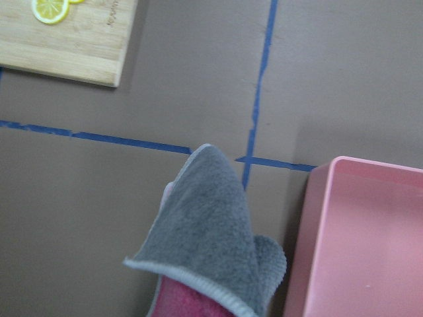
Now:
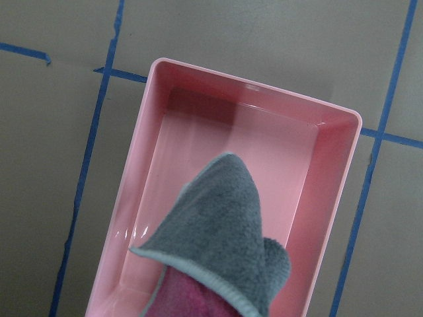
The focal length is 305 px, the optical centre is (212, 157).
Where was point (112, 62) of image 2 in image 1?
[252, 151]
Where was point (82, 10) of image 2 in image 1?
[220, 105]
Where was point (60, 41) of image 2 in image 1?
[202, 135]
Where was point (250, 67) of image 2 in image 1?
[384, 145]
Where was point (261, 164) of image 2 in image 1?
[406, 238]
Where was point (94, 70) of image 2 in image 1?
[236, 159]
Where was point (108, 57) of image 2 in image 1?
[248, 147]
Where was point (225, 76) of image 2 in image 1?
[399, 168]
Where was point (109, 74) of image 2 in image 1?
[250, 162]
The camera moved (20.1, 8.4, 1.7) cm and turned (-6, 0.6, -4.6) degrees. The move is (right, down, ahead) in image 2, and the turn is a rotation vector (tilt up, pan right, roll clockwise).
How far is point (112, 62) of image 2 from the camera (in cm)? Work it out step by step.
Same point in image 1: (252, 151)
Lens distortion: small
Corrected for the turn = (252, 151) rotated by (6, -0.6, 4.6) degrees = (251, 122)
Disparity in x = 251 − 112 = 139 px
Pixels from centre = 251 − 212 = 39 px
Depth = (focal length × move right − pixels from centre × move ahead) / disparity = (305 × 20.1 − 39 × 1.7) / 139 = (6130.5 − 66.3) / 139 = 6064.2 / 139 = 43.6 cm
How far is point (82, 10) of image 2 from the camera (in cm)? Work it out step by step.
Same point in image 1: (220, 105)
Lens distortion: small
Corrected for the turn = (220, 105) rotated by (6, -0.6, 4.6) degrees = (223, 72)
Disparity in x = 223 − 82 = 141 px
Pixels from centre = 223 − 212 = 11 px
Depth = (focal length × move right − pixels from centre × move ahead) / disparity = (305 × 20.1 − 11 × 1.7) / 141 = (6130.5 − 18.7) / 141 = 6111.8 / 141 = 43.3 cm
